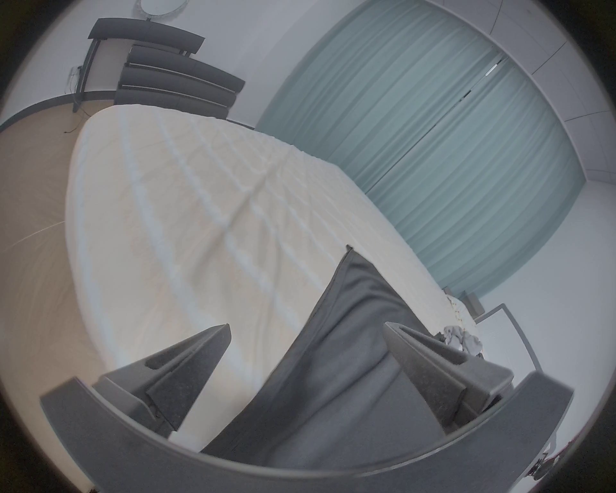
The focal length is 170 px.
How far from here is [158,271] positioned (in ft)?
0.370

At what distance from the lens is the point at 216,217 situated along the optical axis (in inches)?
7.42

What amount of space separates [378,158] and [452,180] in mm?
724

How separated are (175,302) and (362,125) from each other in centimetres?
185.9

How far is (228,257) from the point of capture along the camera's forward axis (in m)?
0.171

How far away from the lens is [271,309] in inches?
6.59

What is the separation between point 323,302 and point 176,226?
0.199 m

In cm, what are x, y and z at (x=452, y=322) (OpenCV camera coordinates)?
(90.3, 46.7, 76.5)

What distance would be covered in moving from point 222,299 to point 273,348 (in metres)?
0.067

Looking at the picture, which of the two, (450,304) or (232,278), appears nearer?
(232,278)

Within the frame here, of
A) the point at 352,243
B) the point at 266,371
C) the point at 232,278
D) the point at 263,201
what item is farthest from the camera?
the point at 352,243

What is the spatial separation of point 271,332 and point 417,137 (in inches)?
70.45

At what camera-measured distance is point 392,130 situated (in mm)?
1242

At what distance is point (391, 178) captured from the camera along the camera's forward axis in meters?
1.391

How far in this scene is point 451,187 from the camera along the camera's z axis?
1149 millimetres

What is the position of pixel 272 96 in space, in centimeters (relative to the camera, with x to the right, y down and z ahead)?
(-43.5, -187.4, 161.7)

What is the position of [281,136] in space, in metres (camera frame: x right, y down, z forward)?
(-0.318, -1.362, 1.812)

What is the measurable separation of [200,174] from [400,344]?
295mm

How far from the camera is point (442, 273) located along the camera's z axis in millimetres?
1403

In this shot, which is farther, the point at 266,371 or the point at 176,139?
the point at 176,139

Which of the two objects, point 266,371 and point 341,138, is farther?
point 341,138

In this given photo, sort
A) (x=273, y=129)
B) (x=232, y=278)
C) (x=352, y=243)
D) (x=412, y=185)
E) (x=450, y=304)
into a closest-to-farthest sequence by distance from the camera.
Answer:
(x=232, y=278), (x=352, y=243), (x=450, y=304), (x=412, y=185), (x=273, y=129)

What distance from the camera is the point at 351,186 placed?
1.039m
